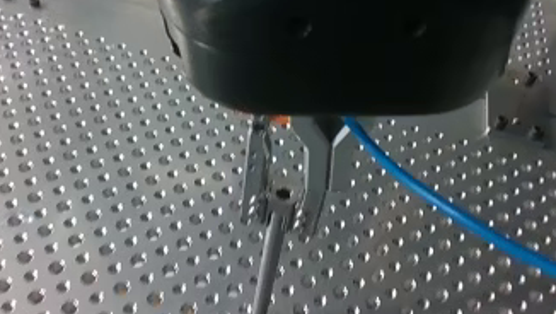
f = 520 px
[request] What distance is the upright post at pixel (266, 273) from the camera at?
[reply] 239 mm
[request] depth check: point (132, 261) beyond point (510, 58)? Reply YES or NO.
[reply] NO
[request] In terms of distance from the camera, does point (12, 48) exceed point (538, 16)? Reply YES or NO.
[reply] NO
[request] Camera-to-point (149, 34) range?
[reply] 470 mm
[request] depth from camera for point (273, 123)
[reply] 408 mm
[request] How far does the camera sit from point (345, 207)?
[reply] 357 mm
[request] how far away is the upright post at pixel (266, 273) from point (149, 34)
[reply] 304 mm
